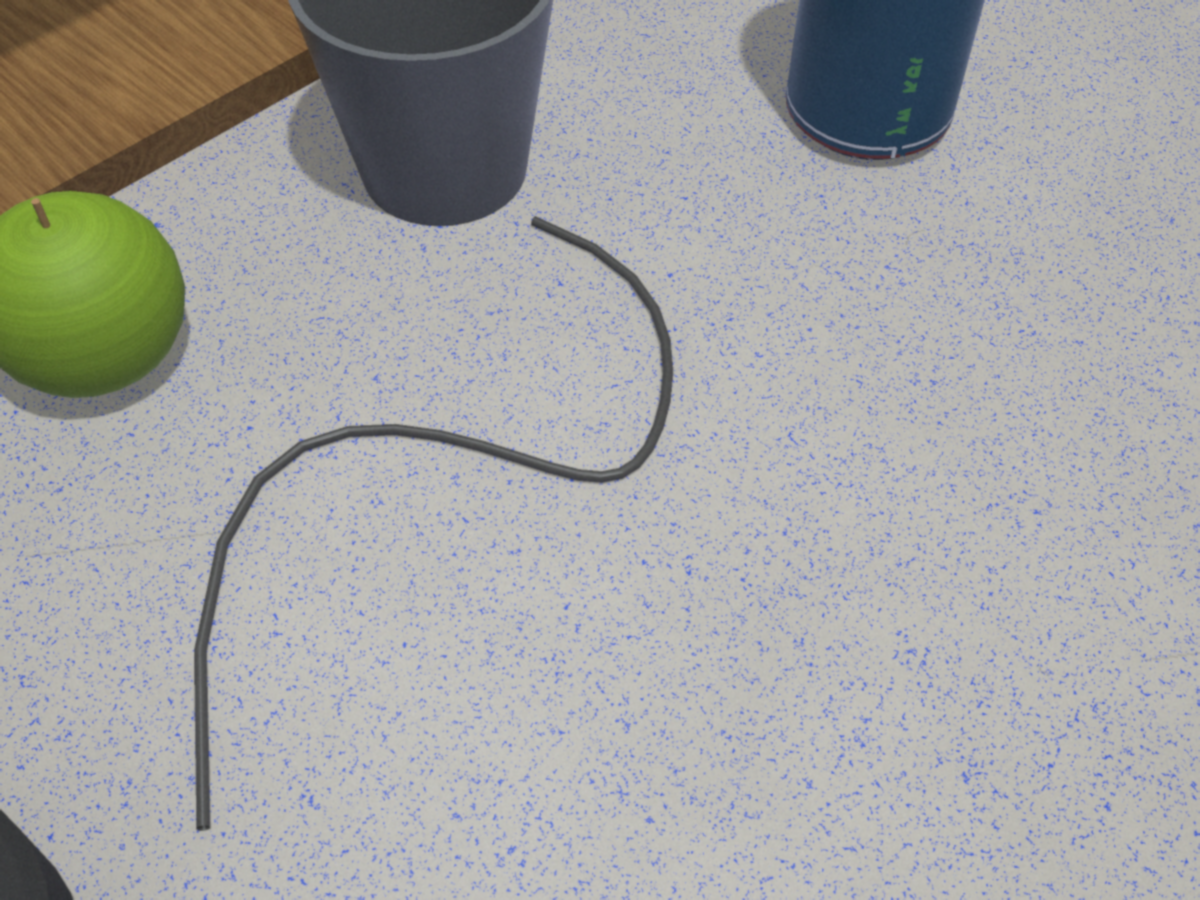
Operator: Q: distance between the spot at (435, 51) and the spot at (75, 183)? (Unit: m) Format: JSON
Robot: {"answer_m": 0.142}
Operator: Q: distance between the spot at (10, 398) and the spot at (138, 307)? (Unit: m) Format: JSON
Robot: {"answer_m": 0.069}
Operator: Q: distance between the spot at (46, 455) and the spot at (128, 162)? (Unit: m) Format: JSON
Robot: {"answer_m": 0.129}
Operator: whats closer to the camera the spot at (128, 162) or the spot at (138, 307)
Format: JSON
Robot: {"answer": "spot at (138, 307)"}
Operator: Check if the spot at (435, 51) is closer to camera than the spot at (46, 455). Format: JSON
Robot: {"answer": false}
